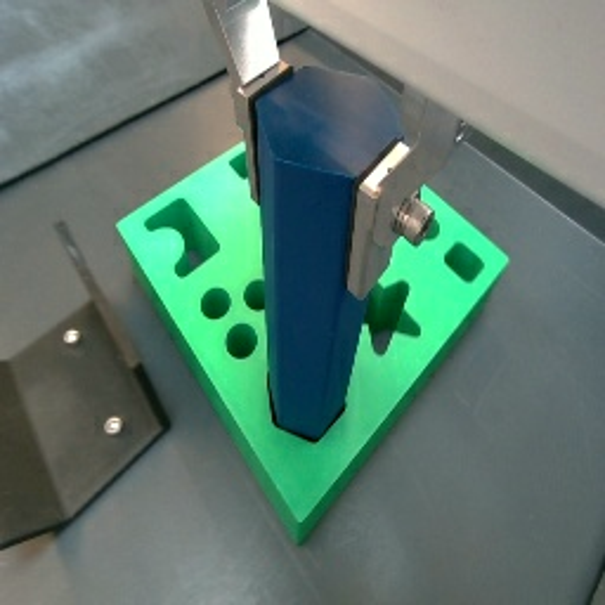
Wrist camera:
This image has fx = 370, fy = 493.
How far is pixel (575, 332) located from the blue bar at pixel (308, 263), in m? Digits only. 0.317
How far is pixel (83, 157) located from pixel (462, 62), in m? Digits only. 0.451
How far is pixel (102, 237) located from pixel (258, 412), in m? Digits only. 0.235
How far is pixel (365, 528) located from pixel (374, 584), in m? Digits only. 0.026
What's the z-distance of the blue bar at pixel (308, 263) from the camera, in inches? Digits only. 5.3
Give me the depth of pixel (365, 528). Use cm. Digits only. 25.0
